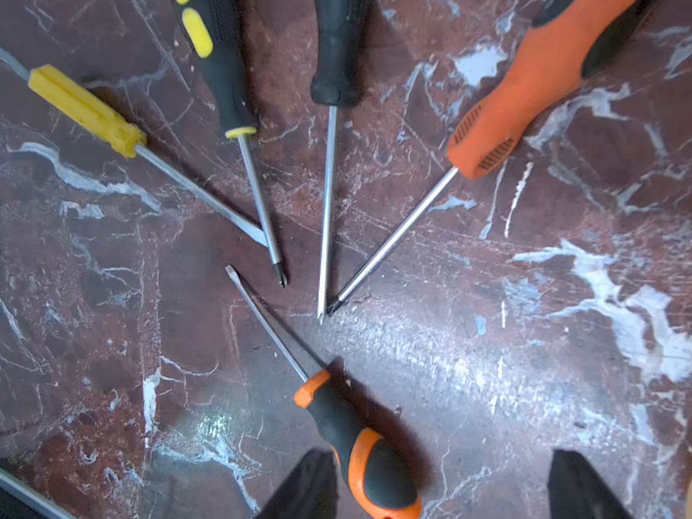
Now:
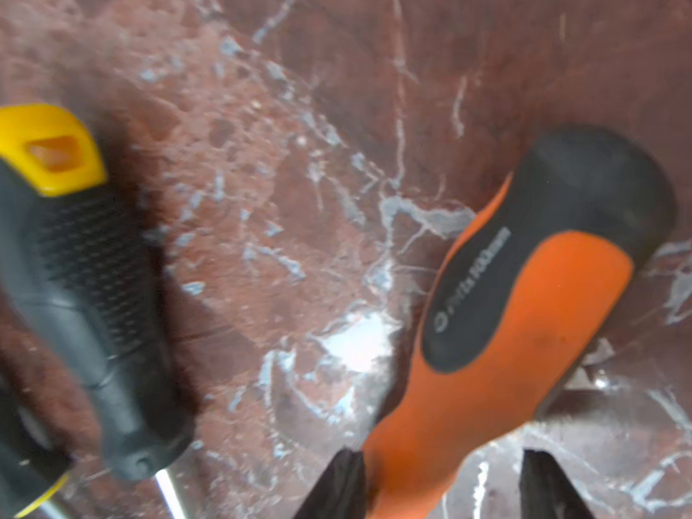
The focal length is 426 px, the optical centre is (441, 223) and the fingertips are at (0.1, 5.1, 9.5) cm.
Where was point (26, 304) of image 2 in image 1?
out of view
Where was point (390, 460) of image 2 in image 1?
[486, 108]
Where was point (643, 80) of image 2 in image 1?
out of view
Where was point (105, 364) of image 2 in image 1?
[342, 20]
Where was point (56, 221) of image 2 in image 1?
out of view
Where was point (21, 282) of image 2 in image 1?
out of view
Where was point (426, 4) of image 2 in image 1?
out of view
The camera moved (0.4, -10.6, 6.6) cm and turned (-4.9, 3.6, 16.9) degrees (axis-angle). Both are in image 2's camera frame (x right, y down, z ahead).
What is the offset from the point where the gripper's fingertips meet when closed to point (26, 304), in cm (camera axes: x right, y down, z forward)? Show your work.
Same point in image 1: out of view, so can't triangulate
Depth ≈ 9.2 cm
Right of the camera ≈ -9.0 cm
Down from the camera ≈ 1.6 cm
Offset = (right, down, depth) − fingertips = (-9.0, 1.6, 9.2) − (0.1, 5.1, 9.5) = (-9.1, -3.5, -0.3) cm
Between the fingers? no
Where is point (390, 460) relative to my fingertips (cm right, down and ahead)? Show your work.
Same point in image 1: (486, 108)
Lens distortion: small
Without the rotation = (486, 108) rotated by (4.9, -3.6, -16.9) degrees = (419, 64)
Shift in y = 64 − 460 = -396 px
Pixels from centre = 64 − 223 = -159 px
Depth = (focal length × move down − pixels from centre × move ahead) / shift = (426 × (-10.6) − (-159) × 6.6) / (-396) = (-4515.6 − (-1049.4)) / (-396) = -3466.2 / (-396) = 8.8 cm
Right of the camera ≈ -1.0 cm
Down from the camera ≈ 4.5 cm
Offset = (right, down, depth) − fingertips = (-1.0, 4.5, 8.8) − (0.1, 5.1, 9.5) = (-1.1, -0.6, -0.7) cm
Between the fingers? yes
